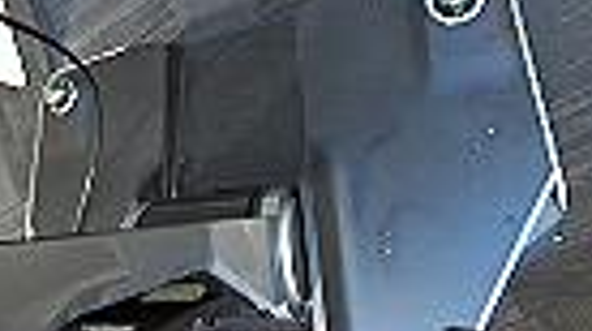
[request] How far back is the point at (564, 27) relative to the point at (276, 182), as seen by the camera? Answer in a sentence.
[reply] The front-to-back separation from the point at (276, 182) back to the point at (564, 27) is 20 cm.
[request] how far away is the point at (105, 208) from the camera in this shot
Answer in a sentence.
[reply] Measured from the camera, the point at (105, 208) is 49 cm away.
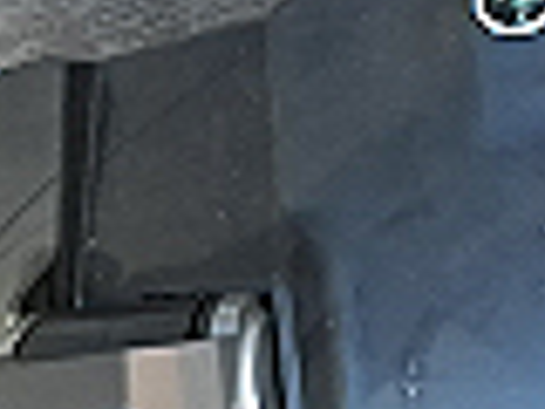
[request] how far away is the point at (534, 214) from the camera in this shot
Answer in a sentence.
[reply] Measured from the camera, the point at (534, 214) is 38 cm away.
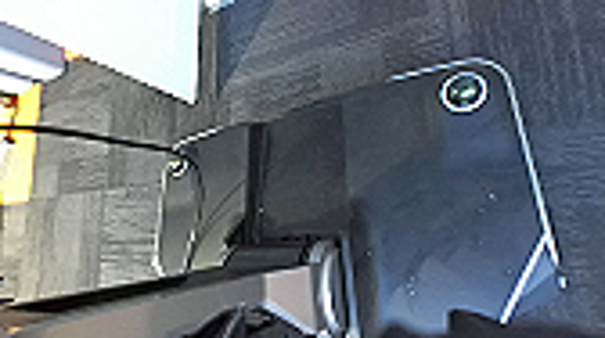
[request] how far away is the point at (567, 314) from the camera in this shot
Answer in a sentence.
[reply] Measured from the camera, the point at (567, 314) is 56 cm away.
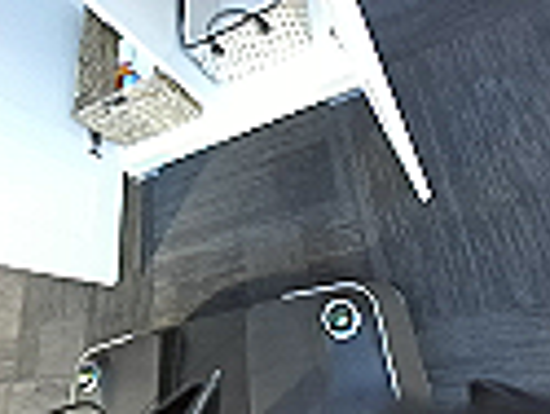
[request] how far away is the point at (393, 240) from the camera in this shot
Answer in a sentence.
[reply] Measured from the camera, the point at (393, 240) is 86 cm away.
